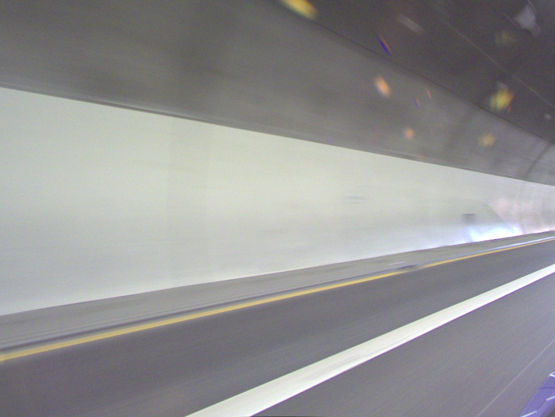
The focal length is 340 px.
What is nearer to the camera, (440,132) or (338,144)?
(338,144)

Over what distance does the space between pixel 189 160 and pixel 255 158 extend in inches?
59.6

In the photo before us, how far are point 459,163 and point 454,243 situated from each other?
119 inches

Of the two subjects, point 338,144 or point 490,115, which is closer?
point 338,144

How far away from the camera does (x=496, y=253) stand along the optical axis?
37.1 ft

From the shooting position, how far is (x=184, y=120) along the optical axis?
20.7ft

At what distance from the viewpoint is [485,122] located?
12.8 meters

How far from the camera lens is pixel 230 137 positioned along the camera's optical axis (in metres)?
7.01

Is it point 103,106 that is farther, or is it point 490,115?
point 490,115

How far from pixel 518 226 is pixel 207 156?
1861 cm

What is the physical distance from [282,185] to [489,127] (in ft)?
32.5

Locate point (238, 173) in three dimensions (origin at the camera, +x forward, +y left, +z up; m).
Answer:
(7.32, 0.84, 0.72)

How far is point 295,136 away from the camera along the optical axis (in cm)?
797

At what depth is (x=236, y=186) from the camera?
731 cm

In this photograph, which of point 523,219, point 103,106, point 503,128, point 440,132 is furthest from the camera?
point 523,219

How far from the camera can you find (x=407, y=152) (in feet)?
36.2

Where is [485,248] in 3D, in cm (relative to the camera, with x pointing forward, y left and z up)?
(1178, -716, -134)

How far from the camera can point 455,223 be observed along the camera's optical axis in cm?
1375

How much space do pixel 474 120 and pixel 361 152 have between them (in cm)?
568

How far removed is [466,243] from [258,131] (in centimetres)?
1033

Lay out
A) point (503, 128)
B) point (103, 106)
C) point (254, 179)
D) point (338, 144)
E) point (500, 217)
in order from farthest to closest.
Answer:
point (500, 217)
point (503, 128)
point (338, 144)
point (254, 179)
point (103, 106)

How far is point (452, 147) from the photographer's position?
12640 mm

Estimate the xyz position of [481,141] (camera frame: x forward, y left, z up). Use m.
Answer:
(13.66, -8.19, 2.59)
